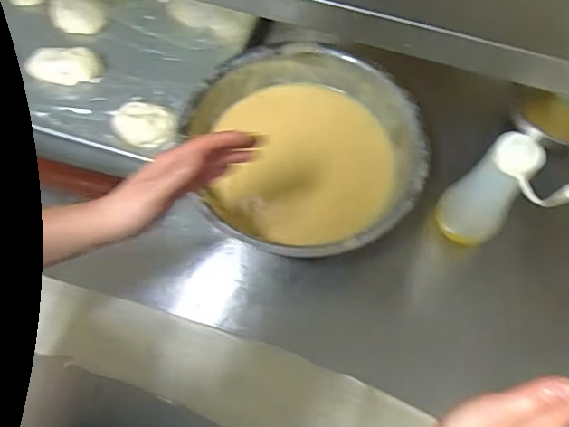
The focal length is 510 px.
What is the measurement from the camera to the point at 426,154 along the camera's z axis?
65.1 centimetres

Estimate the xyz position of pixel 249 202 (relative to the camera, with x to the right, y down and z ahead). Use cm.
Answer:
(-4.8, -1.6, 70.2)

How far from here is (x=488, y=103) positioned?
0.766m

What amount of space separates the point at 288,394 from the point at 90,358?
249 millimetres

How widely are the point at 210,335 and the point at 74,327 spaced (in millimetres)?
174

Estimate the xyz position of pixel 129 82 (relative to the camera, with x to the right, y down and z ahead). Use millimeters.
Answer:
(-248, -210, 819)

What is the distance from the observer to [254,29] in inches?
32.18

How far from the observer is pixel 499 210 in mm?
643

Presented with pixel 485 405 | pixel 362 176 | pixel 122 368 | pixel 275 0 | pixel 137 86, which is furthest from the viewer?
pixel 137 86

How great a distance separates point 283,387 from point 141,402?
6.65 inches

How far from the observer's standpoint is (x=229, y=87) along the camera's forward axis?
0.749 m

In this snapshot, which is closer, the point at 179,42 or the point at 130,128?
the point at 130,128

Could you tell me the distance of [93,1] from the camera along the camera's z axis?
89.2 centimetres

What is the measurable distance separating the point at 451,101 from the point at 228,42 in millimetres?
368

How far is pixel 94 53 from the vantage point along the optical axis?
85.2cm

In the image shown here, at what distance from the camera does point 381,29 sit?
1.652 ft

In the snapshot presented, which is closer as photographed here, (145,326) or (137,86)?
(145,326)

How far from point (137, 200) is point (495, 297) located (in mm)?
508

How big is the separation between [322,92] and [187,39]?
0.259 metres

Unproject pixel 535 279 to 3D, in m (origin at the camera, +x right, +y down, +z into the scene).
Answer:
(0.339, 0.090, 0.692)

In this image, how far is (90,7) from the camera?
0.877m

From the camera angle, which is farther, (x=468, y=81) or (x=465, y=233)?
(x=468, y=81)

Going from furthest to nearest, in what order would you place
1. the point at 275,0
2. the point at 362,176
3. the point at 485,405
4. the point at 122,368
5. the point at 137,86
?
the point at 137,86 → the point at 362,176 → the point at 122,368 → the point at 275,0 → the point at 485,405
